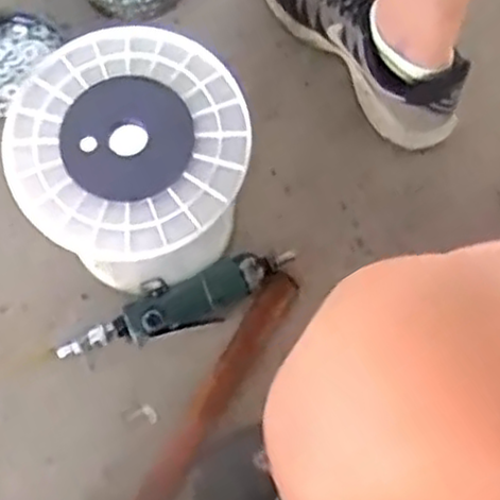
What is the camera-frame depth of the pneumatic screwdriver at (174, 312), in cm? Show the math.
Edge pixels: (54, 349), (283, 265)
Actual span across the line of sight: about 24.6 cm
Span in pixels = sqrt((283 - 54)^2 + (349 - 265)^2) = 244 px
Focal length: about 760 px
Depth = focal length * actual span / span in pixels = 760 * 24.6 / 244 = 76.6 cm
